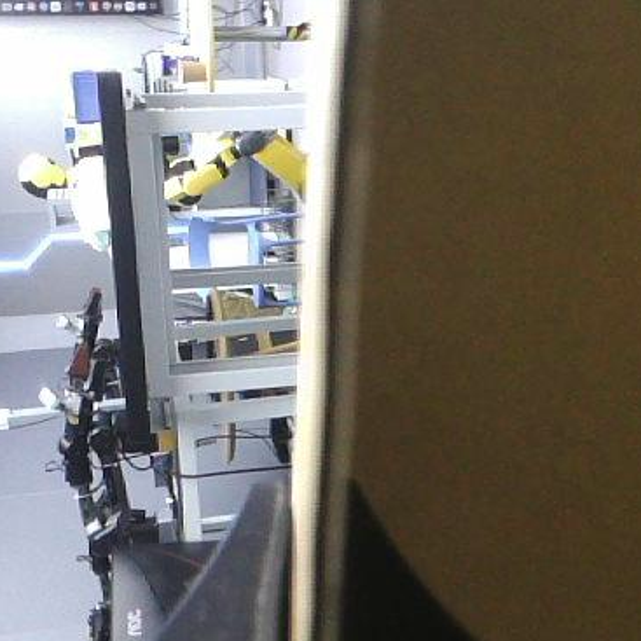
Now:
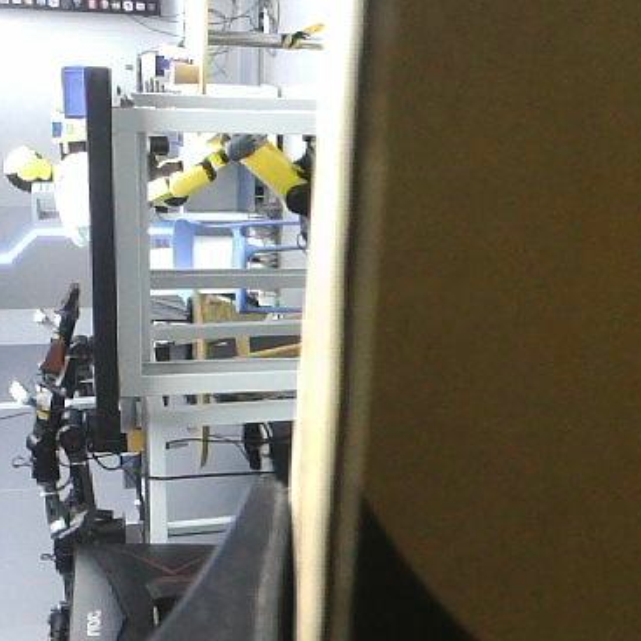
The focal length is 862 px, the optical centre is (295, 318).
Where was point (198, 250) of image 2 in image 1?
[213, 247]
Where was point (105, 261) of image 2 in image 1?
[127, 263]
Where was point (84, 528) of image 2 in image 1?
[119, 528]
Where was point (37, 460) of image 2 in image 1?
[70, 463]
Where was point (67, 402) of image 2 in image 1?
[95, 405]
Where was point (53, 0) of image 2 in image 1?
[55, 5]
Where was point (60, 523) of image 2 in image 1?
[95, 524]
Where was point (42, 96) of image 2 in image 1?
[52, 103]
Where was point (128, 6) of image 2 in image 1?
[130, 6]
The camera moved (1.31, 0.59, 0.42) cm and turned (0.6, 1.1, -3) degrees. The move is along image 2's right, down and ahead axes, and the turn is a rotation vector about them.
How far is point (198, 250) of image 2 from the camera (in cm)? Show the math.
Same point in image 1: (213, 247)
Lens distortion: small
With the camera's turn undone = (213, 247) rotated by (-0.6, -1.1, 3) degrees = (200, 251)
Parallax in x = 200 − 198 = 2 px, too small to triangulate
Depth by eye ≈ 461.9 cm
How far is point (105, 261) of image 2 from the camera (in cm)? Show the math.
Same point in image 1: (127, 263)
Lens distortion: small
With the camera's turn undone = (127, 263) rotated by (-0.6, -1.1, 3) degrees = (113, 263)
Parallax in x = 113 − 105 = 8 px, too small to triangulate
Depth by eye ≈ 174.3 cm
